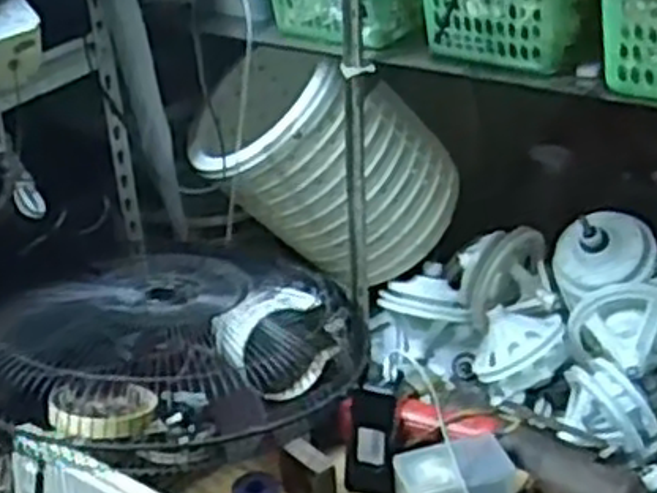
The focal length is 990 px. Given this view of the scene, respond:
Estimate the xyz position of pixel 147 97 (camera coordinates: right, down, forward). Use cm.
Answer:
(-25.6, -21.2, 138.3)

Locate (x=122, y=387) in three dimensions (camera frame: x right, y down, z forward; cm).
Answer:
(-25.2, 17.1, 120.9)

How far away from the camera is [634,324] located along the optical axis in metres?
1.379

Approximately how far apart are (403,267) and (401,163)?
170mm

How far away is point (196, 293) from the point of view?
1.252 meters

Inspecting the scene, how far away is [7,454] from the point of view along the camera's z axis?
113.6cm

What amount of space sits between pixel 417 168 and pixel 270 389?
432 millimetres

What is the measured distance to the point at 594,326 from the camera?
1411 millimetres

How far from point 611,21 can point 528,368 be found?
1.862 feet

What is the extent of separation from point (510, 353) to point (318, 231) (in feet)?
1.064

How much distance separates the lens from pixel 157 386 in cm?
121.6

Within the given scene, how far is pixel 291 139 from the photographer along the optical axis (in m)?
1.325

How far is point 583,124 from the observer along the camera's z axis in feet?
6.288

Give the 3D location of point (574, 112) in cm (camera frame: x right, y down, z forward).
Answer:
(47.2, -25.9, 190.8)

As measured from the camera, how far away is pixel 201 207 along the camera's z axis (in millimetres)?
1513

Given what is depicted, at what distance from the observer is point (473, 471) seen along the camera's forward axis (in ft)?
3.702
